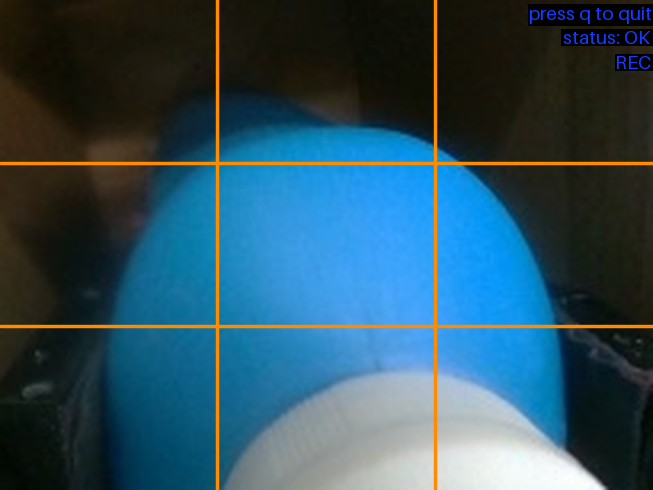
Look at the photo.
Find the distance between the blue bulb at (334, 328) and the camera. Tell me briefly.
2.7 in.
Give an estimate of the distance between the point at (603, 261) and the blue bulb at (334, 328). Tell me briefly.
The distance is about 1.5 in.
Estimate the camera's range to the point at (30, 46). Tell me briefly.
6.5 in.
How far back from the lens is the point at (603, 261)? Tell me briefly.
Roughly 3.4 in from the viewpoint.
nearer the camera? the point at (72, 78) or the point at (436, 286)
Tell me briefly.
The point at (436, 286) sits closer.
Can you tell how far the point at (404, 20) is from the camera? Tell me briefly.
Around 6.9 in.
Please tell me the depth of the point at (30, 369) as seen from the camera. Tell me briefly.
Estimated at 2.8 in.
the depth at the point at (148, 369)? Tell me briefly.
I'd estimate 2.9 in.
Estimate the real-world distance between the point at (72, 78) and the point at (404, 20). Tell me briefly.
That's roughly 4.1 in.
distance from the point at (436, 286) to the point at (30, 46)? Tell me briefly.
Somewhere around 5.3 in.
